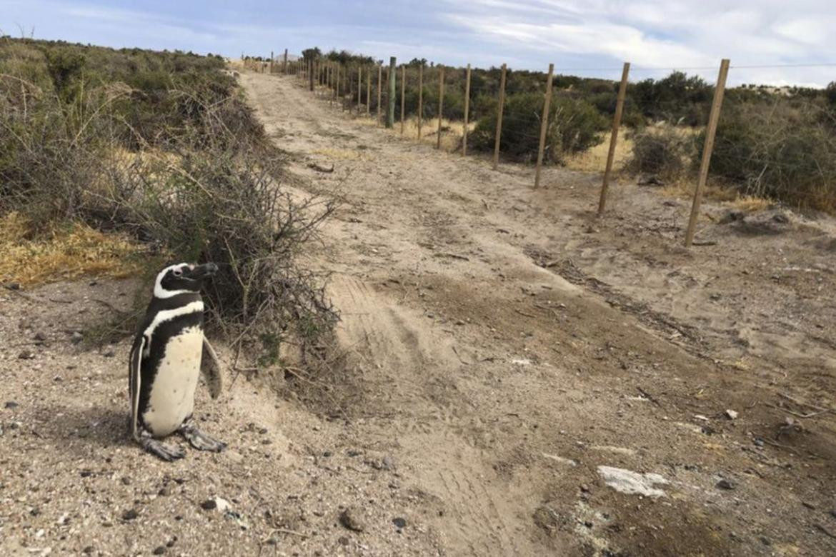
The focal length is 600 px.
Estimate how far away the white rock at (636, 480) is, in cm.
339.8
